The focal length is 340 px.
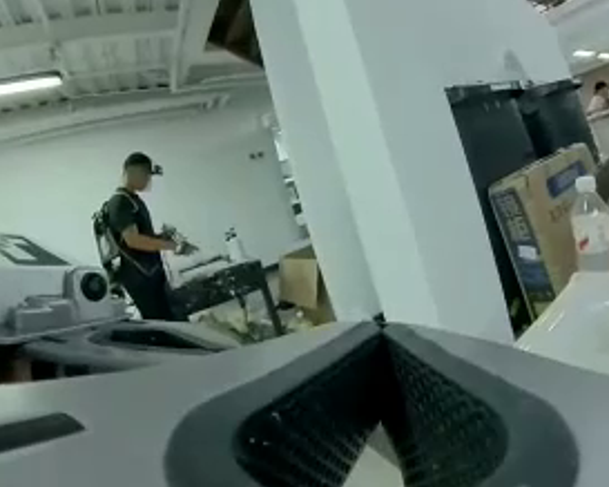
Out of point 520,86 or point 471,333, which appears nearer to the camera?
point 471,333

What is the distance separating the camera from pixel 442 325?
2.330ft

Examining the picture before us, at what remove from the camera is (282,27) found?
139.0 cm

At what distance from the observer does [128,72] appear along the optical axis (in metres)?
3.281

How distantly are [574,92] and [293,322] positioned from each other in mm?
2165

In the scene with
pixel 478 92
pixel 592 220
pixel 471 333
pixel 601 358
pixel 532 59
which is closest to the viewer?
pixel 601 358

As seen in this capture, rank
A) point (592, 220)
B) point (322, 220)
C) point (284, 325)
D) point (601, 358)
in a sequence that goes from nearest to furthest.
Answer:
1. point (601, 358)
2. point (592, 220)
3. point (322, 220)
4. point (284, 325)

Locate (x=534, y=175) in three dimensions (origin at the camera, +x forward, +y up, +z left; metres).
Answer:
(0.874, 0.187, -0.707)

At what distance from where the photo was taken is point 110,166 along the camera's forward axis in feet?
12.045

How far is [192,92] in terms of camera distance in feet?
12.159

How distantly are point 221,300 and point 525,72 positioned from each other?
10.364 ft

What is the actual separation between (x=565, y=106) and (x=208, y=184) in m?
3.635

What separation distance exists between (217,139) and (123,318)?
4.105 metres

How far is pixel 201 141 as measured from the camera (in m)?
3.955

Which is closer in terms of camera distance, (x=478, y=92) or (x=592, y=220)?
(x=592, y=220)

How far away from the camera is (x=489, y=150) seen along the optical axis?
3.472 feet

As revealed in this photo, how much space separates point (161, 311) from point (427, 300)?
1.593 m

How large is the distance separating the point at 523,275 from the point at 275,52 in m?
1.454

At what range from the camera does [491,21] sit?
2262mm

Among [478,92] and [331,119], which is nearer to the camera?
[331,119]

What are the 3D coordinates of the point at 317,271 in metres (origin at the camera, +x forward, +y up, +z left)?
(1.832, -0.149, -0.069)

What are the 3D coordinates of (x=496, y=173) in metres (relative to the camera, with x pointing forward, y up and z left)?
(1.057, 0.232, -0.681)

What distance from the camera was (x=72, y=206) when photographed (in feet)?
11.662
